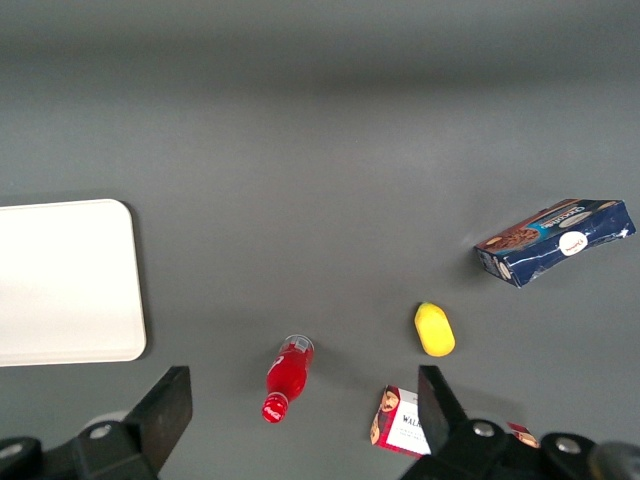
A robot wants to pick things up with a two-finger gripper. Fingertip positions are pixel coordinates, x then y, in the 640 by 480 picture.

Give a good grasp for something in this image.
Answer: [[410, 334], [452, 320]]

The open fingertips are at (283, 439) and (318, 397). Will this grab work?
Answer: No

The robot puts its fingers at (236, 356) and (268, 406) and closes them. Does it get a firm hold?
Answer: No

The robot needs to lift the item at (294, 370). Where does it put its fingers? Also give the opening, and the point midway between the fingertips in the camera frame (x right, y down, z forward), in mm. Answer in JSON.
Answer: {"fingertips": [[261, 385], [299, 398]], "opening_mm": 50, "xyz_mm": [-54, 187, 473]}

